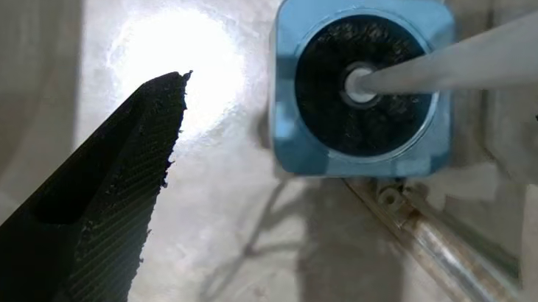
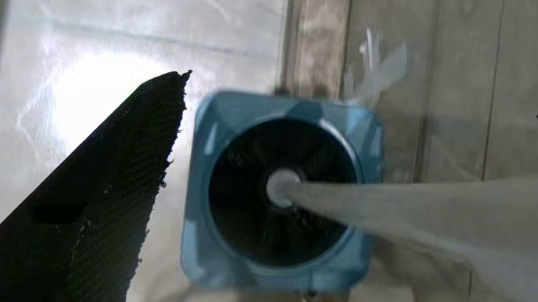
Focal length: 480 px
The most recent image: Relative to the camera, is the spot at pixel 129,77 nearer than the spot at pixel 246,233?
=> No
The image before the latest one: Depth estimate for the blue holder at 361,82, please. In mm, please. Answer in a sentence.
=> It's roughly 251 mm from the lens.
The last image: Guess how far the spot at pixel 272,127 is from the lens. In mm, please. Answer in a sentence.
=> I'd estimate 246 mm.
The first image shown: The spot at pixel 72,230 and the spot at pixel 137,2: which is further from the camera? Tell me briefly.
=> Looks like the spot at pixel 137,2.
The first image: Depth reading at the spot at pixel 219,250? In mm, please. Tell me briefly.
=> 455 mm or so.
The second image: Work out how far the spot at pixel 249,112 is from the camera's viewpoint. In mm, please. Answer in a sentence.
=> It's roughly 243 mm from the lens.
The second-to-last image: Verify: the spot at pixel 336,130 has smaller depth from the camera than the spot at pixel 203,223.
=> Yes
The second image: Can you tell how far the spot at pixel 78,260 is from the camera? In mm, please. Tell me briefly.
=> Roughly 77 mm.
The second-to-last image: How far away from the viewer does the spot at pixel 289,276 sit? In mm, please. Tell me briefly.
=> Roughly 462 mm.
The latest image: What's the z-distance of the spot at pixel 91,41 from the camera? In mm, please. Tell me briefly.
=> Estimated at 401 mm.
